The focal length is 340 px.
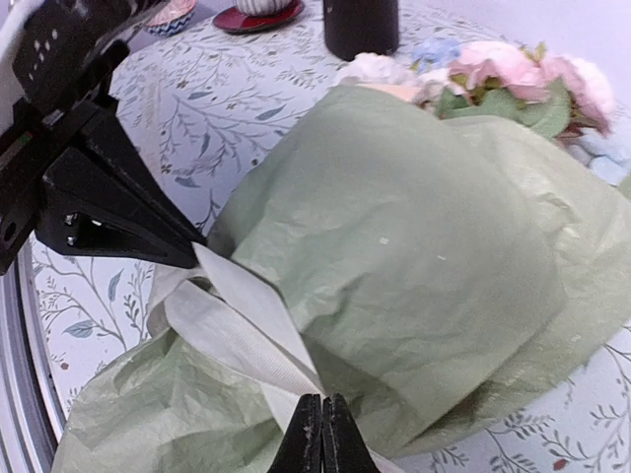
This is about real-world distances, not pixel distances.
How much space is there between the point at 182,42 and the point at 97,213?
0.50m

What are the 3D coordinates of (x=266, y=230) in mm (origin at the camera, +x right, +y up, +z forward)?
(-22, 2, 147)

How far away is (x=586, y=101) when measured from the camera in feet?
0.49

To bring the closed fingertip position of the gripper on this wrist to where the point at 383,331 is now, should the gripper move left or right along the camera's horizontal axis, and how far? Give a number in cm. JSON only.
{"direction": "right", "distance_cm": 2.4}

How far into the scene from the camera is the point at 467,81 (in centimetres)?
19.1

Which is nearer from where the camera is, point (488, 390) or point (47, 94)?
point (47, 94)

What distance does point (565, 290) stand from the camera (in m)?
0.14

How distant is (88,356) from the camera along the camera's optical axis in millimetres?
195

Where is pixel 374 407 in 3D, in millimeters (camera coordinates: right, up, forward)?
(25, -77, 135)

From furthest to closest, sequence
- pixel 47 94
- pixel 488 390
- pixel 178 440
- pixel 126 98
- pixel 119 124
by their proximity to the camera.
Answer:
pixel 126 98 > pixel 488 390 > pixel 119 124 > pixel 178 440 > pixel 47 94

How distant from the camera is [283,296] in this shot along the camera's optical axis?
130mm

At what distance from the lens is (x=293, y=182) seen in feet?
0.51

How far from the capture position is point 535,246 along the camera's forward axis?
12.9cm

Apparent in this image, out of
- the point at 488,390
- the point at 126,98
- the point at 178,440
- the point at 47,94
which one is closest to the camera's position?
the point at 47,94

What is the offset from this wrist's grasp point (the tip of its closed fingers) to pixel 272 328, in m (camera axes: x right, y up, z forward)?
(-0.018, 0.017, 0.028)

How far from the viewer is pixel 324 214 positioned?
0.14 m

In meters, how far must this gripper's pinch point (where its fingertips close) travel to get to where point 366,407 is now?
0.05

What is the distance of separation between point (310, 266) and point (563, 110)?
179 millimetres

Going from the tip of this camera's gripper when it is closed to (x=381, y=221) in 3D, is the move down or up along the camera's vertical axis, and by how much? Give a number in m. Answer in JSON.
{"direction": "up", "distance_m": 0.057}

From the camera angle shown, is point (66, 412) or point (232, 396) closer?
point (232, 396)

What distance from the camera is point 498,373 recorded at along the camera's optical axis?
154 millimetres

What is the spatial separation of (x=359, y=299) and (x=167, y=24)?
598 millimetres

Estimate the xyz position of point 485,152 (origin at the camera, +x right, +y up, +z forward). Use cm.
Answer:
(8.0, 3.9, 14.2)

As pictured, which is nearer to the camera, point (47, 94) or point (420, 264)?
point (47, 94)

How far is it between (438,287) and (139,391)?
0.14 meters

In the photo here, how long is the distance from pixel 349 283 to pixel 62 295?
0.25 metres
